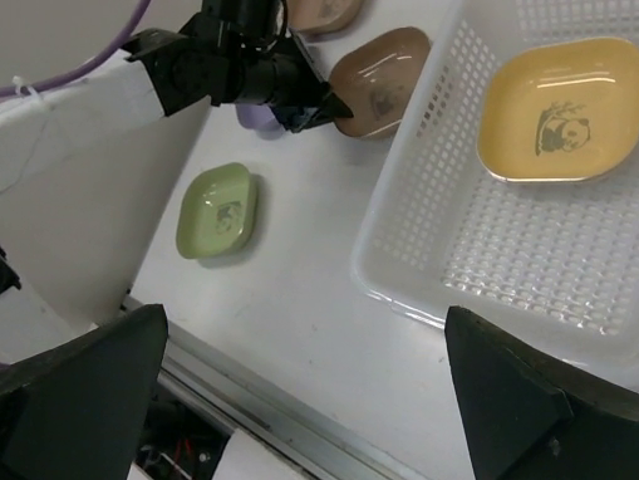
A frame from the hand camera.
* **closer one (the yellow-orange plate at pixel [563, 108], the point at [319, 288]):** the yellow-orange plate at pixel [563, 108]
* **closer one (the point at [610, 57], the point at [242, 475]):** the point at [610, 57]
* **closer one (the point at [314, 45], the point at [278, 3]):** the point at [278, 3]
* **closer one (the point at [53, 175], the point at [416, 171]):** the point at [416, 171]
